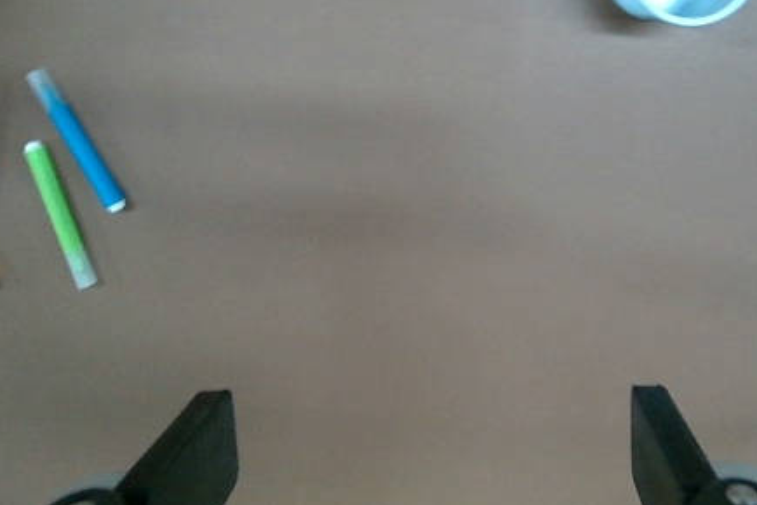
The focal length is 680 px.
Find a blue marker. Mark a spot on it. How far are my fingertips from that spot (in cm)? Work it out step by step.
Where the fingertips would meet: at (433, 401), depth ≈ 16.4 cm
Blue marker: at (61, 114), depth ≈ 55.9 cm
Ahead = object depth - fingertip depth = 55.9 - 16.4 = 39.5 cm
Right of the fingertips ≈ -33.7 cm
Down from the fingertips ≈ -9.5 cm
Total distance = √(ahead² + right² + down²) = √(39.5² + (-33.7)² + (-9.5)²) = 52.8 cm
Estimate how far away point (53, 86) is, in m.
0.562
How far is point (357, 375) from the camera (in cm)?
60.7
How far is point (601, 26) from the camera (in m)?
0.550
